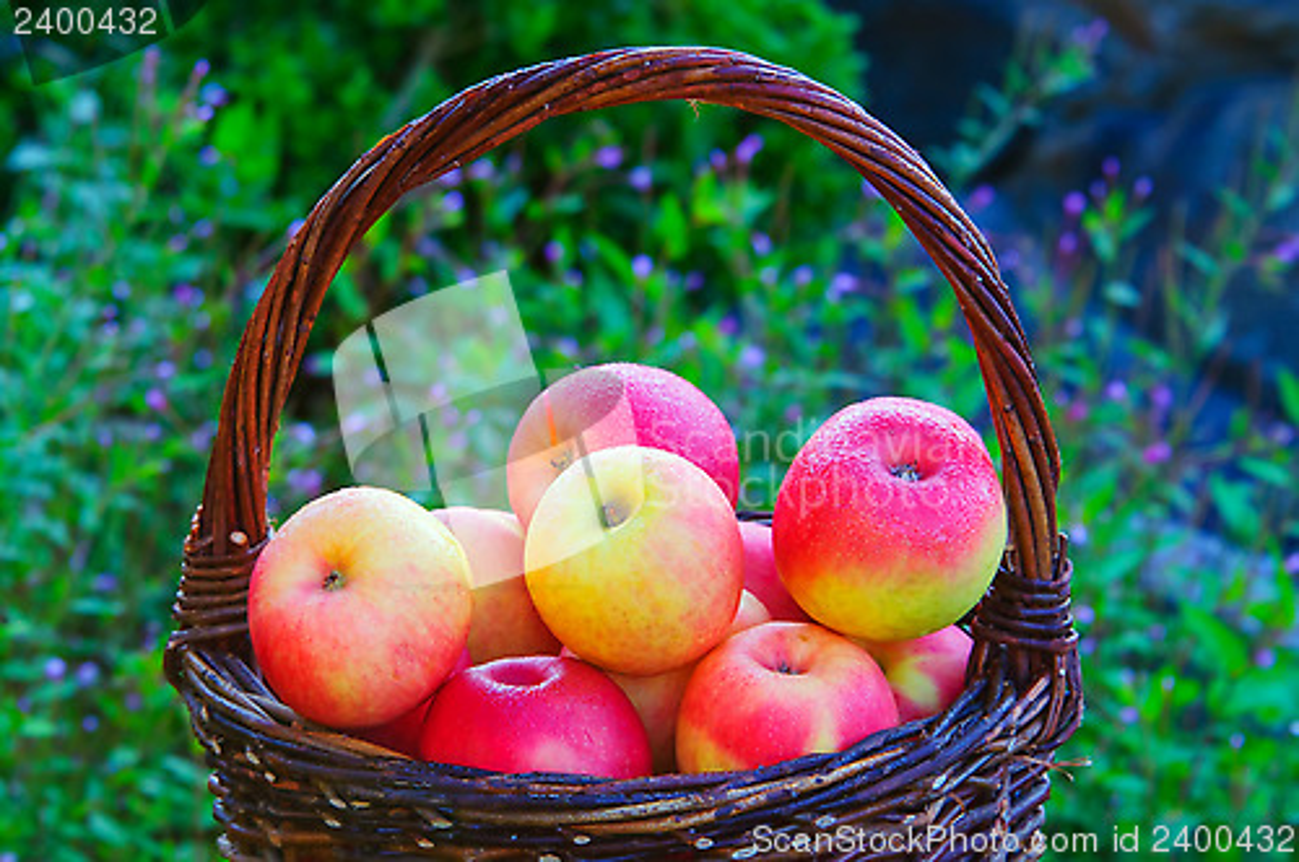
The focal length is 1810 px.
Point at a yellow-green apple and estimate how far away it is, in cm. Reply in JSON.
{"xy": [359, 608], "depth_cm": 56.9}
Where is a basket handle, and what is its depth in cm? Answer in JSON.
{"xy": [632, 86], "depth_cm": 56.1}
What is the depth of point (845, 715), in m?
0.57
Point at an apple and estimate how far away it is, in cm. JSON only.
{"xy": [889, 520], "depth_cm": 59.3}
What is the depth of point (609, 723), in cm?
58.1
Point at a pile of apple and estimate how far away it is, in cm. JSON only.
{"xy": [640, 593], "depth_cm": 58.2}
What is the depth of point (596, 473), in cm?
60.6
